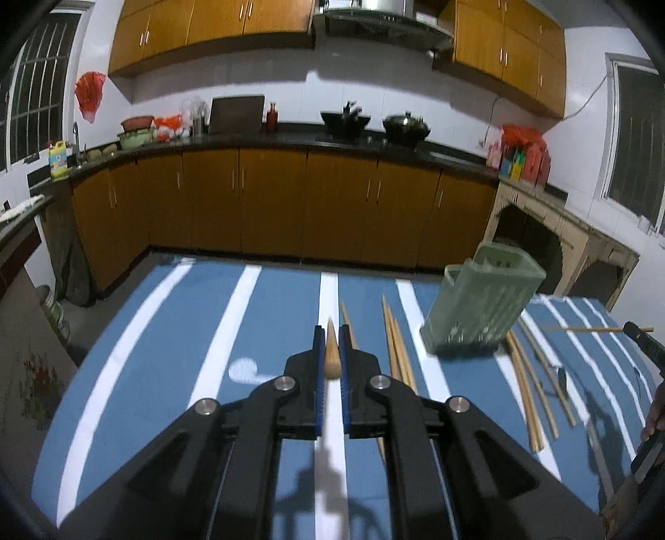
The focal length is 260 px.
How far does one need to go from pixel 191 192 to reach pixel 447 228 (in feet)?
5.24

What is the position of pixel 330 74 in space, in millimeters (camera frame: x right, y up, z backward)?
(-8, 1398, -1423)

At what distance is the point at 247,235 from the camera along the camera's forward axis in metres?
1.50

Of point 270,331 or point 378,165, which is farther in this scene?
point 378,165

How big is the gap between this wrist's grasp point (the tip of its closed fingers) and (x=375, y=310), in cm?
25.5

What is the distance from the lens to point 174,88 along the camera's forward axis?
4.489ft

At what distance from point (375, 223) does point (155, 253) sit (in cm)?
156.6

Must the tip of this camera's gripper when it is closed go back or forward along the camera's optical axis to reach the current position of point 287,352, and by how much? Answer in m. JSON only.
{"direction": "forward", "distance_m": 0.160}

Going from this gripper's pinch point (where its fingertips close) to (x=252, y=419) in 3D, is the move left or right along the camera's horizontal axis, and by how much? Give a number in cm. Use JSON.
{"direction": "left", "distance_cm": 2.1}

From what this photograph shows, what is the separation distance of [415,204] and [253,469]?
1.51 m

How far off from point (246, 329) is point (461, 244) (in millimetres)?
1581

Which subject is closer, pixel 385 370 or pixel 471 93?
pixel 385 370

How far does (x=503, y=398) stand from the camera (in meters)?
0.24

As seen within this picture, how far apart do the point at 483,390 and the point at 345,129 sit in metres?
1.47

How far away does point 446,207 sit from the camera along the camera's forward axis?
139.7cm

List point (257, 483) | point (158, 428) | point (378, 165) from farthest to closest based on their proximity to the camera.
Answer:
1. point (378, 165)
2. point (158, 428)
3. point (257, 483)

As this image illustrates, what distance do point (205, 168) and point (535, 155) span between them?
7.440 ft

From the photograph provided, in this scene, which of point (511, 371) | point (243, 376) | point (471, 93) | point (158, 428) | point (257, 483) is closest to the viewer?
point (257, 483)

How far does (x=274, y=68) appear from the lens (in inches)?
54.33

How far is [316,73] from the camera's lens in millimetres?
1416

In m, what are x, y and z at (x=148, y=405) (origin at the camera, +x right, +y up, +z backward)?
(-0.193, -0.142, -0.189)

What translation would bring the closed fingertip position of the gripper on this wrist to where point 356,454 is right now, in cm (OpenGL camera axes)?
(2.3, -13.7, -6.3)

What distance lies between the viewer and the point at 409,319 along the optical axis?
1.203ft

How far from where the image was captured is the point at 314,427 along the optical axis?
61 millimetres

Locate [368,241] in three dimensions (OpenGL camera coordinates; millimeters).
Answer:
(226, 178, -1536)

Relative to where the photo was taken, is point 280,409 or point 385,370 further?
point 385,370

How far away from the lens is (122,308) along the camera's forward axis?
0.29 meters
